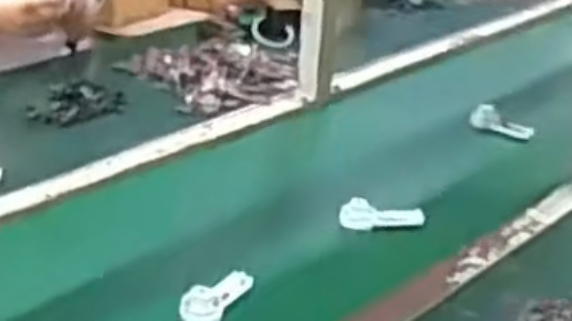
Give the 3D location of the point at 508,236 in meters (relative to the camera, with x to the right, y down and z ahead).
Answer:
(0.243, 0.083, 1.136)

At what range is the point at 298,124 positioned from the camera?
4.737 ft

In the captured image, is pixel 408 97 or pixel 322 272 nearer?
pixel 322 272

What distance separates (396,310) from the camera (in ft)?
3.179

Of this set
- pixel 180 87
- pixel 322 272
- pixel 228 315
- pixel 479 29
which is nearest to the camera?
pixel 228 315

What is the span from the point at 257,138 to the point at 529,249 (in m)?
0.435

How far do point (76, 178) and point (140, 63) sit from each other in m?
0.404

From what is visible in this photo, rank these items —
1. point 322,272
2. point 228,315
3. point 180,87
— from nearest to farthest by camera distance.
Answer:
point 228,315 → point 322,272 → point 180,87

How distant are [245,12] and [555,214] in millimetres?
805

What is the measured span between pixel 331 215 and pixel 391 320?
9.58 inches

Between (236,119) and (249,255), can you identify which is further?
(236,119)

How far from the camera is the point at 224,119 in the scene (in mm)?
1403

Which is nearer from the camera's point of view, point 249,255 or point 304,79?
point 249,255

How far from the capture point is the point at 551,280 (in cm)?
103.8

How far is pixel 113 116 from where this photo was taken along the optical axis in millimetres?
1393

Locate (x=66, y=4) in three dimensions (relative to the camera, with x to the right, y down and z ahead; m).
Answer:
(-0.329, -0.235, 1.522)

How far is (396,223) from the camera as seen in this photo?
3.788 ft

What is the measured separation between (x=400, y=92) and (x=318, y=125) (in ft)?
0.590

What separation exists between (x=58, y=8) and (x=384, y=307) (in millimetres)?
771

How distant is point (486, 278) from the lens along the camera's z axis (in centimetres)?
103.6

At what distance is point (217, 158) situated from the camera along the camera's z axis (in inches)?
52.29

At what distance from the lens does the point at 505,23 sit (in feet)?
6.332

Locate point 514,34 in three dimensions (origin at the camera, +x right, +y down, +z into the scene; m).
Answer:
(0.421, -0.232, 1.911)
